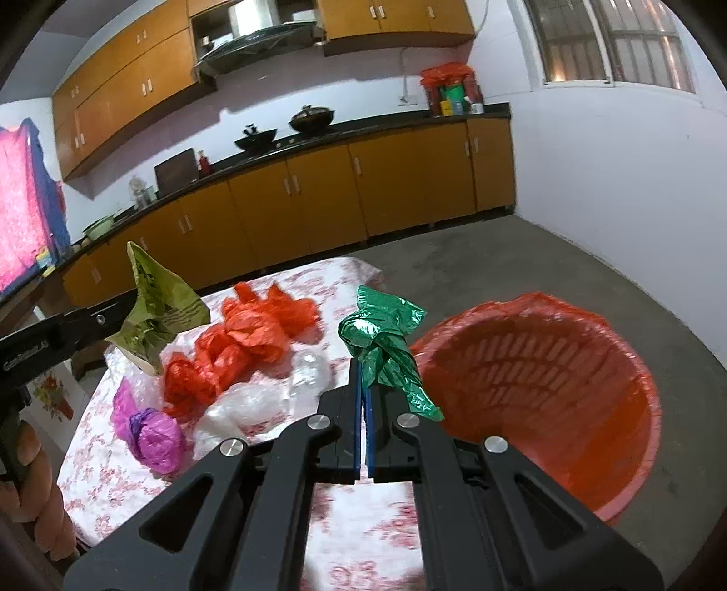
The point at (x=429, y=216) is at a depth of 180.3 cm.
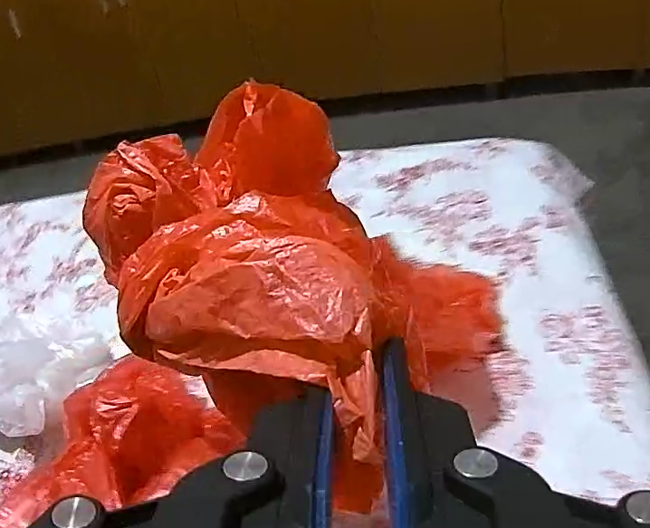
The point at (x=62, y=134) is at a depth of 182.1 cm.
